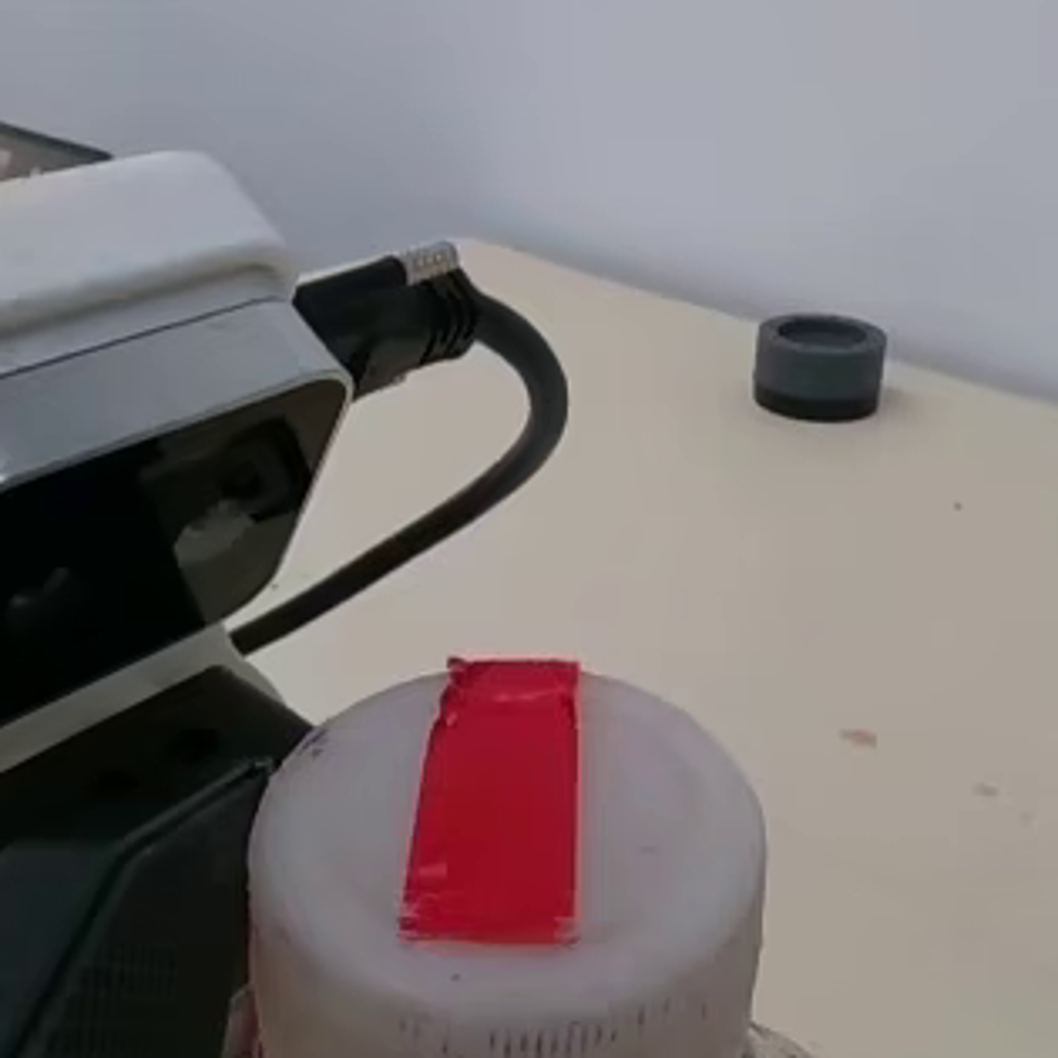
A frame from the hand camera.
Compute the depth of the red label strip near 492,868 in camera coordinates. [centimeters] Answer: Approximately 9.7cm.
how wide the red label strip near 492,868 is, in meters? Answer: About 0.012m across.
